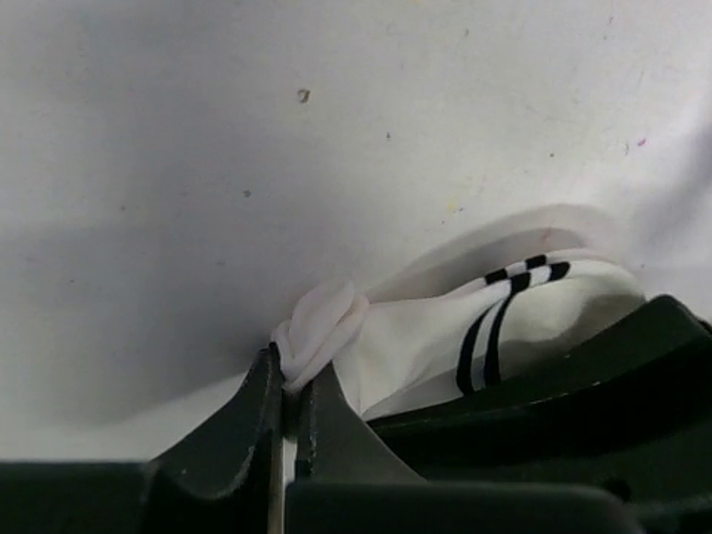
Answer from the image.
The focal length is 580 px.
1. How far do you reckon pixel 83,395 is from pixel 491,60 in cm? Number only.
12.1
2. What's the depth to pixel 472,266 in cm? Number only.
17.8
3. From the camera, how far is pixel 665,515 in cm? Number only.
14.6
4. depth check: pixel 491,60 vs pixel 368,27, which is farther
pixel 491,60
